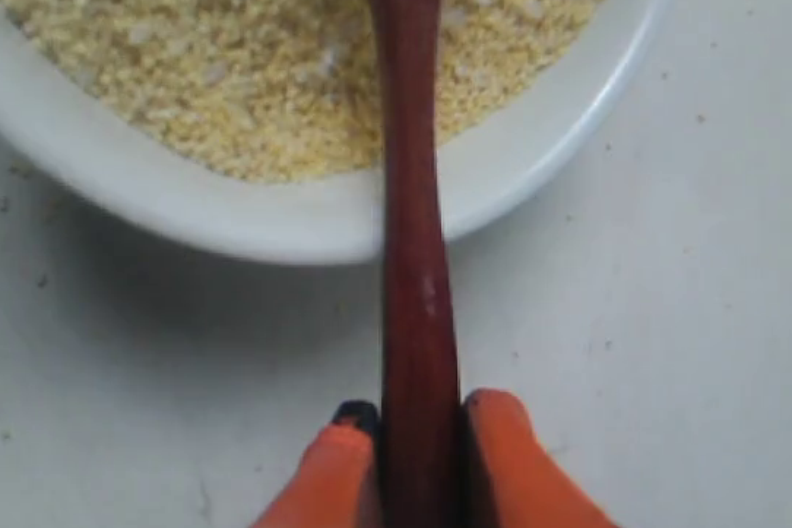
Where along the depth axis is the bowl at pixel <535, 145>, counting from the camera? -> Approx. 12.1cm
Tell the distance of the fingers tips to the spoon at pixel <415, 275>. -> Approx. 3.5cm
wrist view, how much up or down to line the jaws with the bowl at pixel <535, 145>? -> Up by 4.9cm
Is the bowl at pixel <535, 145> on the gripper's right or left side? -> Right
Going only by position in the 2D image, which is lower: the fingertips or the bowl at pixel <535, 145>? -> The fingertips
